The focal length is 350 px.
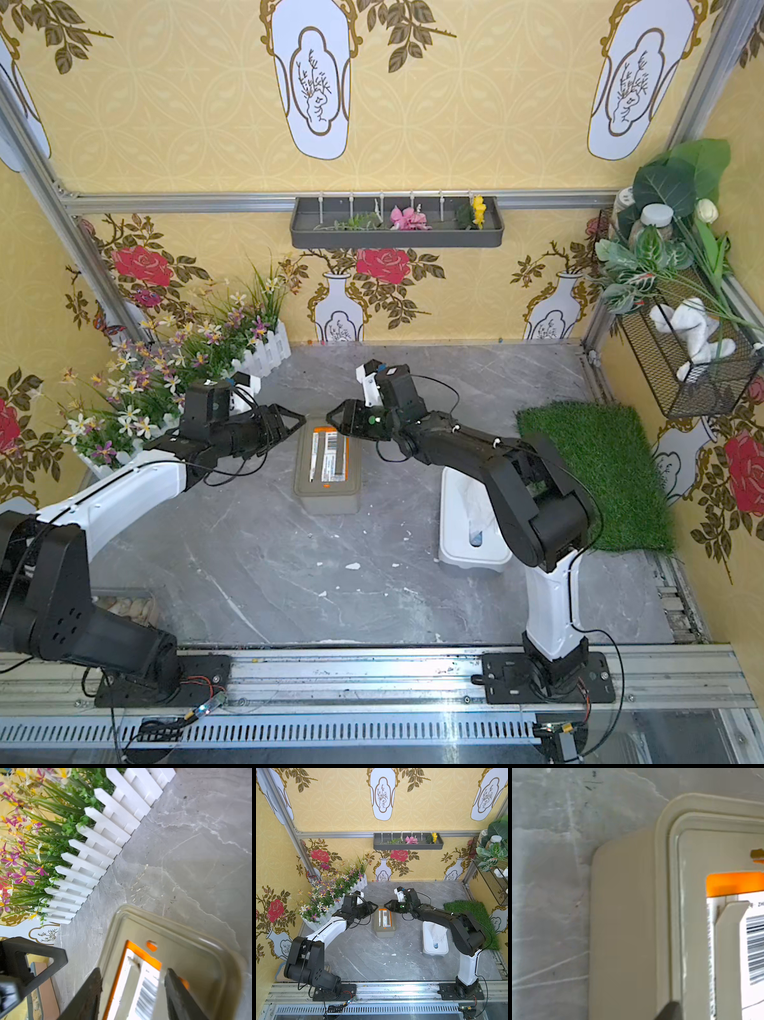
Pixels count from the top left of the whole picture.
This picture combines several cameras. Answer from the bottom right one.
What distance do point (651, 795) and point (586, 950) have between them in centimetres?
9.9

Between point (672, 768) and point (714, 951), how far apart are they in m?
0.14

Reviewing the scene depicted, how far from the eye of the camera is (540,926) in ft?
0.73

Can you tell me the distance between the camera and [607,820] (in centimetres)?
23.5

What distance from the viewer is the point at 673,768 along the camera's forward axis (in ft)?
0.83

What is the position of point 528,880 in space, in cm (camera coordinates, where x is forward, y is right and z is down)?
(21.8, -5.3, -0.8)

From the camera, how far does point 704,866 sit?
0.16 m

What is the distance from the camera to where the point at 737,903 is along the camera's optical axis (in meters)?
0.17

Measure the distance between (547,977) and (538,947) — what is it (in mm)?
16

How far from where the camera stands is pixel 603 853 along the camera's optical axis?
0.21 m

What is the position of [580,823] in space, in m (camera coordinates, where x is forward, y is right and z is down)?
(0.228, -0.032, -0.040)

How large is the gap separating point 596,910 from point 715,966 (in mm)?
82

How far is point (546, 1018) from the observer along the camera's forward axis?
0.22 m

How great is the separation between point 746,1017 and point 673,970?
0.166 ft

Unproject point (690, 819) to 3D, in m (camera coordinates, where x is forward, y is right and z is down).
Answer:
(0.156, 0.022, -0.031)

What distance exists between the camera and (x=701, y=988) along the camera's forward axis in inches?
6.42

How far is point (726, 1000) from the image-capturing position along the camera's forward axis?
17.0cm

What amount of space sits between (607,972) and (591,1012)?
0.107 ft
